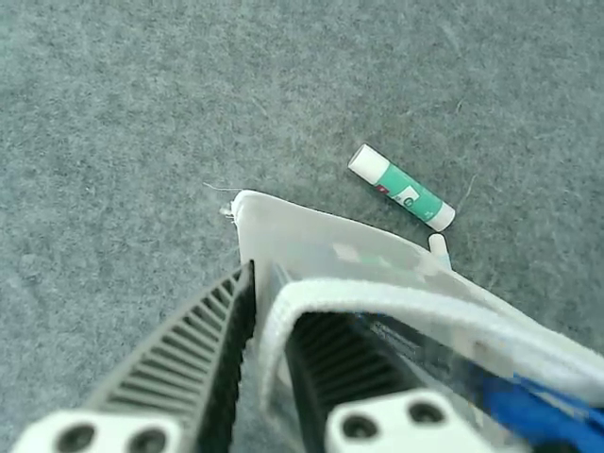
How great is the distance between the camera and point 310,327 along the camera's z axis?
103 mm

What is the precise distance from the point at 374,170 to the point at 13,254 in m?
0.22

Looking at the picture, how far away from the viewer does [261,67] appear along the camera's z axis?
27.2cm

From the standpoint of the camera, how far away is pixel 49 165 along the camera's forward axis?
0.26m

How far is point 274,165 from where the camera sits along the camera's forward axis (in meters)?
0.27

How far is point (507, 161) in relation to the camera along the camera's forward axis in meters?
0.30

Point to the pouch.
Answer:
(311, 249)

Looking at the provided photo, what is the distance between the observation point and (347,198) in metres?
0.28

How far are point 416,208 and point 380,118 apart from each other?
6.5cm

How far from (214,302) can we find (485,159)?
0.25m

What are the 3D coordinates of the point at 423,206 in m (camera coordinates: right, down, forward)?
(0.080, -0.016, 0.277)

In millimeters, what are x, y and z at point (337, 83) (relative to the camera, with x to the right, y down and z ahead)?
(24, -97, 280)

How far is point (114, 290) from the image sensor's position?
25.6 centimetres

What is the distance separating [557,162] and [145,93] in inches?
11.11

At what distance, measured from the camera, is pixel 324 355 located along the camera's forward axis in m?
0.09
